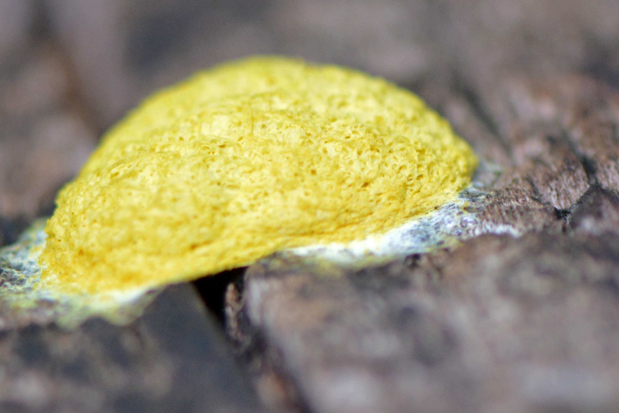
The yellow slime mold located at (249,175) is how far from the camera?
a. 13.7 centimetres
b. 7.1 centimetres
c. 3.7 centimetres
b

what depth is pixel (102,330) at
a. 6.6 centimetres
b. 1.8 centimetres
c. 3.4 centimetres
a

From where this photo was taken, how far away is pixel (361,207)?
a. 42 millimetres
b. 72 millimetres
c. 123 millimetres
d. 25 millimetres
b

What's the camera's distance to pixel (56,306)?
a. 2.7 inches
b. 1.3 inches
a

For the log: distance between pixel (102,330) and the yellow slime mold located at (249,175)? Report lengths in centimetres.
1.9 centimetres

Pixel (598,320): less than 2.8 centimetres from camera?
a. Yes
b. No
b

